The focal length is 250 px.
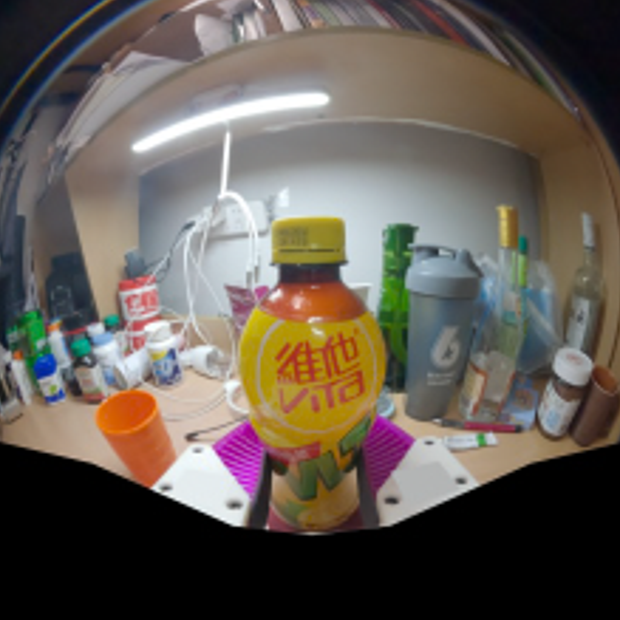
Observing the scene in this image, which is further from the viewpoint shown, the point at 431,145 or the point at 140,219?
the point at 140,219

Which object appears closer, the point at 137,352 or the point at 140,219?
the point at 137,352

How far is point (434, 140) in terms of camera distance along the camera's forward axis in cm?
41.6

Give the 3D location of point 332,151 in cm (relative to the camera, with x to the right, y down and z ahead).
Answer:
(5.0, -36.1, 47.7)

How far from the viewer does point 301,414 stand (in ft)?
0.238

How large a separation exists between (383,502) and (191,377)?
435 millimetres

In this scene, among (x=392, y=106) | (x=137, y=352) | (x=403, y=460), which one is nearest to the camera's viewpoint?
(x=403, y=460)

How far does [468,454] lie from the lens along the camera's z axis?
20.4 centimetres

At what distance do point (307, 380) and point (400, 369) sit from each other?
12.75 inches

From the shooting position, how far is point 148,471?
0.509 ft

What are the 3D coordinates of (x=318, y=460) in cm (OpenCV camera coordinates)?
(0.3, 5.8, 8.3)

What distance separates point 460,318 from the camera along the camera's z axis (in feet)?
0.775

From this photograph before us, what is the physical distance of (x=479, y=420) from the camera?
245 millimetres

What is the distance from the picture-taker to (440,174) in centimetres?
44.0

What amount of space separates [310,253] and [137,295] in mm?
518

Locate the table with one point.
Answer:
(66, 448)

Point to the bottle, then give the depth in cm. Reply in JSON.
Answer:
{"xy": [310, 363], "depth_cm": 7.0}

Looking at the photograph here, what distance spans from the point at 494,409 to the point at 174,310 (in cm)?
78.6

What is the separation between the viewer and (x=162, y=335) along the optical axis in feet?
1.179
